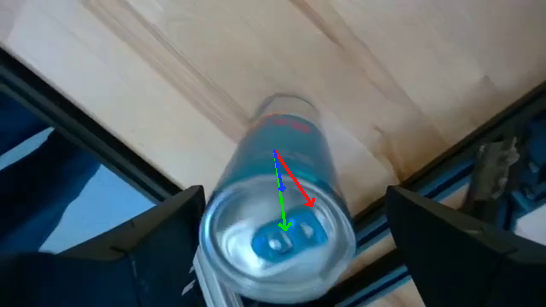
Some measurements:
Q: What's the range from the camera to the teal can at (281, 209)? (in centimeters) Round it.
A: I'd estimate 9 cm.
